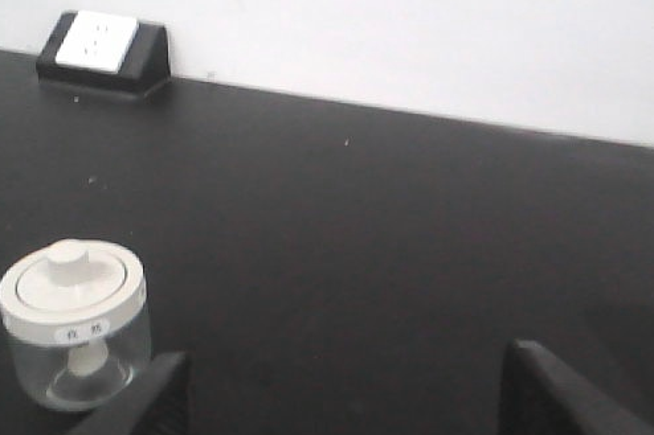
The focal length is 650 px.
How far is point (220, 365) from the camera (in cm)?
45.9
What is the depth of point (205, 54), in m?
0.90
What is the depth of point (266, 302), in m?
0.52
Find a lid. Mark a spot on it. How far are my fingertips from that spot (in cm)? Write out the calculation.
Where the fingertips would meet: at (344, 395), depth ≈ 12.0 cm
Lid: at (74, 291), depth ≈ 38.6 cm
Ahead = object depth − fingertip depth = 38.6 − 12.0 = 26.6 cm
Right of the fingertips ≈ -15.8 cm
Down from the fingertips ≈ 0.5 cm
Straight-line distance = √(ahead² + right² + down²) = √(26.6² + (-15.8)² + 0.5²) = 30.9 cm
